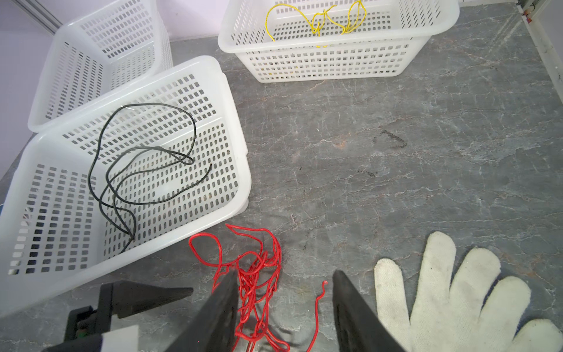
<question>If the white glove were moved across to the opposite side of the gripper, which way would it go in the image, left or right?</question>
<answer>Left.</answer>
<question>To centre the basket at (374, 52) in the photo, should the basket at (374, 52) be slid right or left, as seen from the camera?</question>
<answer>Left.</answer>
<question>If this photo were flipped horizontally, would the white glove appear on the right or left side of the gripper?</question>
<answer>Left.</answer>
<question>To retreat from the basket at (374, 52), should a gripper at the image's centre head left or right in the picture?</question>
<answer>Left.</answer>
